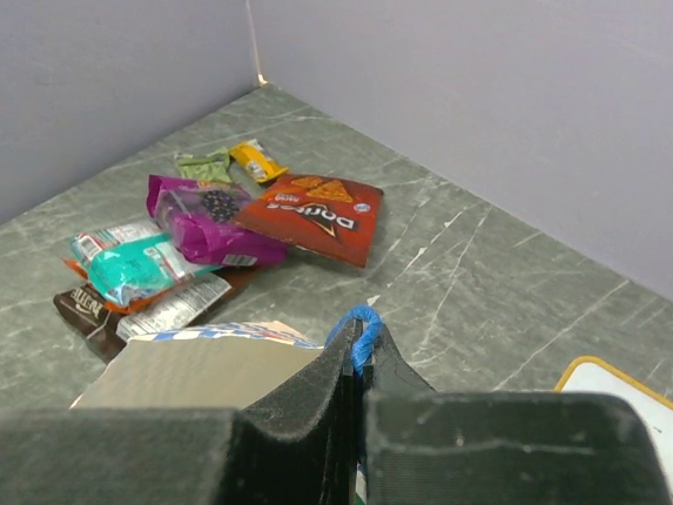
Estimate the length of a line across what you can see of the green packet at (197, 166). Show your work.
Actual span ≈ 8.0 cm
Edge pixels: (178, 168), (230, 165)
Apparent span = √((230 - 178)² + (168 - 165)²) = 52 px
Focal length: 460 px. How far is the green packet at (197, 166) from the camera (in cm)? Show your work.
Depth = focal length × actual span / apparent span = 460 × 8.0 / 52 = 70.8 cm
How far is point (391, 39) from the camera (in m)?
0.716
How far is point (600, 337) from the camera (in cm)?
63.7
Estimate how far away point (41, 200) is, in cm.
73.3
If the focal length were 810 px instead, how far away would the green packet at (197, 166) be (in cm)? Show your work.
Depth = focal length × actual span / apparent span = 810 × 8.0 / 52 = 124.6 cm
